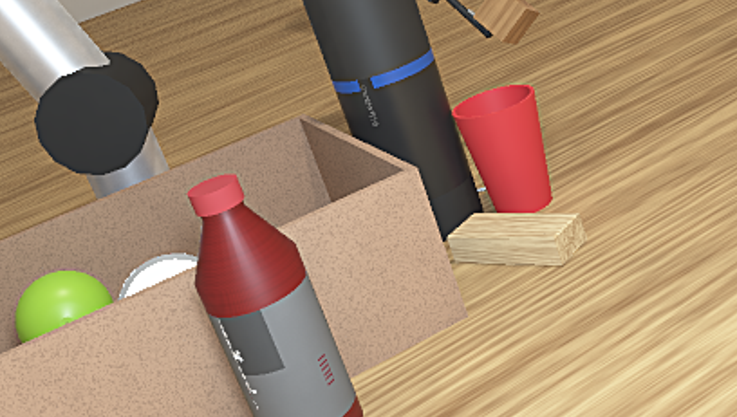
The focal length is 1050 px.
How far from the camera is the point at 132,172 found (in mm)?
979

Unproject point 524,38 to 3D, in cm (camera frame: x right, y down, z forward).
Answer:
(21.8, -23.7, 144.9)

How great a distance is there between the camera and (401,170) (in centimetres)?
72.9

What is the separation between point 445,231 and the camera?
0.894 meters

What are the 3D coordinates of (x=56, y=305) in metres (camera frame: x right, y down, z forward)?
(-0.230, 0.073, 0.822)

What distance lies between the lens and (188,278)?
0.680 metres

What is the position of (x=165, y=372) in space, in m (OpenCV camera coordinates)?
(-0.127, 0.104, 0.689)

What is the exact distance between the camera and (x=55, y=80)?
37.20 inches

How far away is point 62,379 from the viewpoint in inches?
26.27

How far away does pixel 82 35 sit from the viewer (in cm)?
96.1

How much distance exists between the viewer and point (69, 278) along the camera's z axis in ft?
2.750

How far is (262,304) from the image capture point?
62.5 centimetres

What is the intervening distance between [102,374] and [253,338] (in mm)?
108
